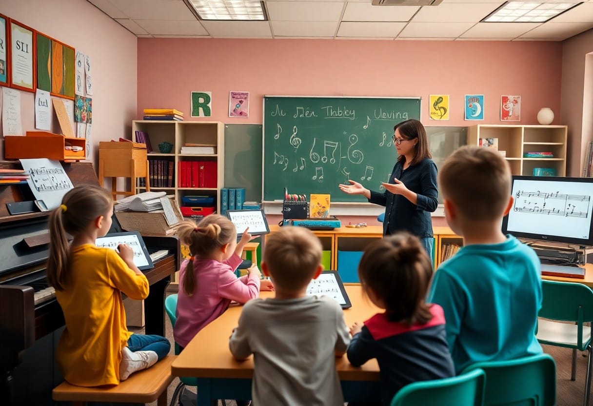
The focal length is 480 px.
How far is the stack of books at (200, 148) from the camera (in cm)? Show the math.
Edge pixels: (180, 149), (216, 150)
True size: about 37.6 cm
Size in pixels = sqrt((216 - 180)^2 + (150 - 149)^2) = 36 px
Distance = focal length * true size / size in pixels = 480 * 37.6 / 36 = 501.3 cm
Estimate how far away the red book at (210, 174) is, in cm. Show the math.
Edge pixels: (210, 161), (210, 188)
True size: about 28.3 cm
Size in pixels = 188 - 161 = 27 px
Distance = focal length * true size / size in pixels = 480 * 28.3 / 27 = 503.1 cm
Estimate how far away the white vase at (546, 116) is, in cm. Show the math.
Edge pixels: (536, 116), (554, 116)
True size: about 18.5 cm
Size in pixels = 554 - 536 = 18 px
Distance = focal length * true size / size in pixels = 480 * 18.5 / 18 = 493.3 cm
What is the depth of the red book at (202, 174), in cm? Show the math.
Edge pixels: (201, 161), (201, 187)
True size: about 27.9 cm
Size in pixels = 187 - 161 = 26 px
Distance = focal length * true size / size in pixels = 480 * 27.9 / 26 = 515.1 cm
